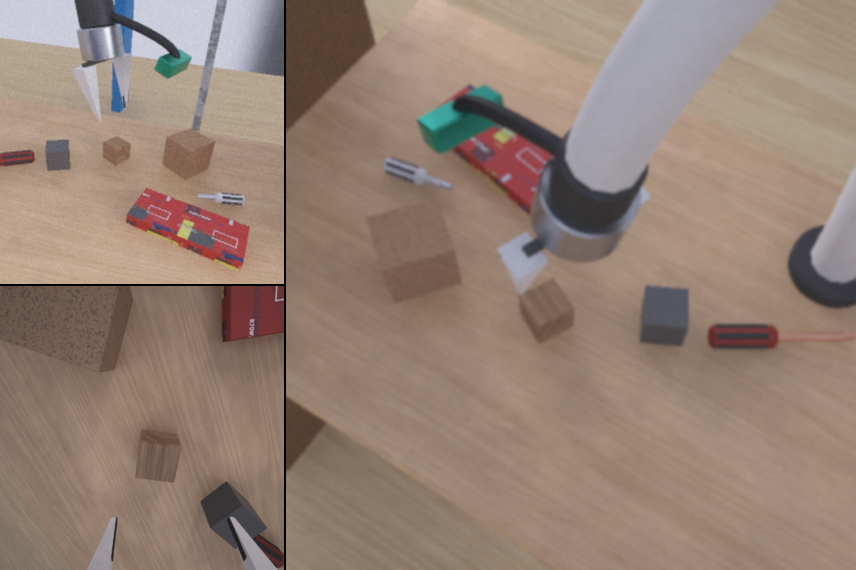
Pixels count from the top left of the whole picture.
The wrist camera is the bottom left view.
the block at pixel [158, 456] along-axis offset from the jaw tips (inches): 2.5
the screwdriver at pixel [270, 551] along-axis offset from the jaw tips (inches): 1.8
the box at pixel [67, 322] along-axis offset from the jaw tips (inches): 2.5
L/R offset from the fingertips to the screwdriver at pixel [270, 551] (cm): 13.9 right
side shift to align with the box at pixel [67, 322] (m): 0.068 left
